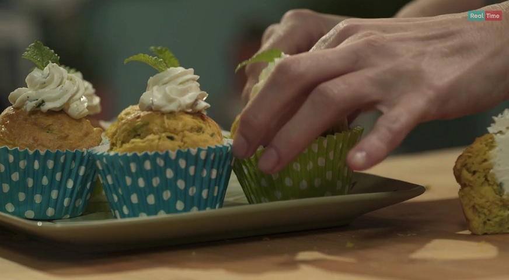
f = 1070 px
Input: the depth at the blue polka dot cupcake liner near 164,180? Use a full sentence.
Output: The blue polka dot cupcake liner near 164,180 appears at a camera distance of 53.6 centimeters.
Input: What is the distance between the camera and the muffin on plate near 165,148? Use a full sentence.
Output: The z-distance from the camera to the muffin on plate near 165,148 is 53.7 centimeters.
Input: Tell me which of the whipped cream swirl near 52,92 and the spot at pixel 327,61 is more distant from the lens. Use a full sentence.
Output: Given the whipped cream swirl near 52,92 and the spot at pixel 327,61, the farther one from the lens is the whipped cream swirl near 52,92.
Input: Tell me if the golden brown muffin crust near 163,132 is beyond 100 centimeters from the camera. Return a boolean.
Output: False
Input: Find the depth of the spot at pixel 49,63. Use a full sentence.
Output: Seen from the camera, the spot at pixel 49,63 lies at a depth of 60.2 centimeters.
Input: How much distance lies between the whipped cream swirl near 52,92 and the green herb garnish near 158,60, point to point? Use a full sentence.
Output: As the crow flies, the whipped cream swirl near 52,92 to the green herb garnish near 158,60 is 6.5 centimeters.
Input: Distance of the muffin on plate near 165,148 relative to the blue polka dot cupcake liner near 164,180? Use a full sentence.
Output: Between the blue polka dot cupcake liner near 164,180 and the muffin on plate near 165,148, the distance is 1.6 centimeters.
